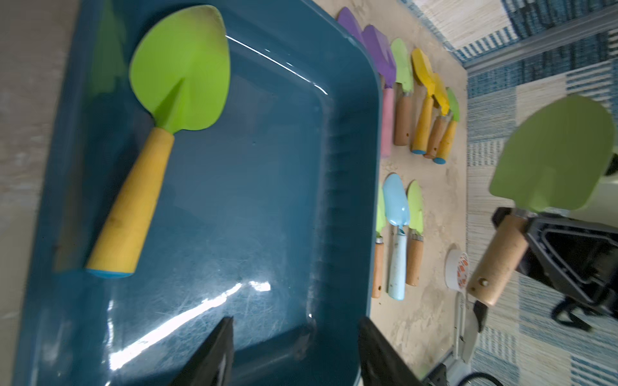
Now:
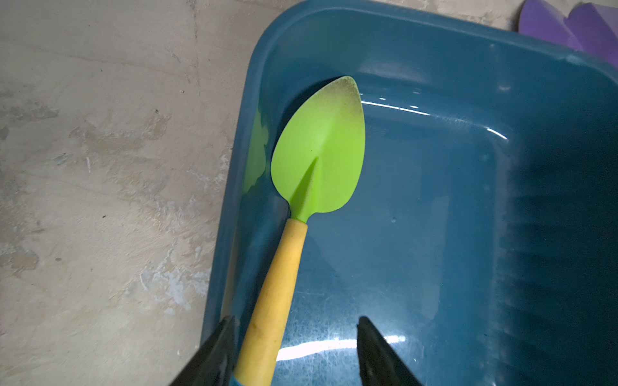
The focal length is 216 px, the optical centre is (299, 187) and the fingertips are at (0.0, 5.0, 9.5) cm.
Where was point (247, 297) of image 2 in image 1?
[98, 203]
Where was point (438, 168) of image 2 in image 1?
[286, 108]
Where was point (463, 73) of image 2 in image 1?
[300, 34]
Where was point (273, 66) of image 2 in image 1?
out of view
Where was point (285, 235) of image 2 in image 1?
[150, 140]
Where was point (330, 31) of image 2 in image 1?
out of view
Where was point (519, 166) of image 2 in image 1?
[334, 116]
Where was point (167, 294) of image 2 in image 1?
out of view
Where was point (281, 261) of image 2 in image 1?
[146, 163]
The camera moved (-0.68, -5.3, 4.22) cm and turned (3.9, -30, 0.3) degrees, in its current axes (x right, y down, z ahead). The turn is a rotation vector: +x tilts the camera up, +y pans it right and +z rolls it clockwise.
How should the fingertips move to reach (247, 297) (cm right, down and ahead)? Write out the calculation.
Same point in image 1: (98, 203)
Lens distortion: small, but non-square pixels can throw off triangulation
Depth ≈ 16.5 cm
Right of the camera ≈ -4.0 cm
Down from the camera ≈ 7.9 cm
Offset = (right, down, depth) - fingertips = (-4.0, 7.9, 16.5) - (0.0, 5.0, 9.5) = (-4.0, 2.9, 7.0) cm
Between the fingers? no
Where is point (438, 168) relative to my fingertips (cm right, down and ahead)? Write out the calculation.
Same point in image 1: (286, 108)
Lens distortion: small, but non-square pixels can throw off triangulation
Depth ≈ 18.5 cm
Right of the camera ≈ 12.0 cm
Down from the camera ≈ -1.5 cm
Offset = (right, down, depth) - fingertips = (12.0, -1.5, 18.5) - (0.0, 5.0, 9.5) = (12.0, -6.5, 9.0) cm
Between the fingers? no
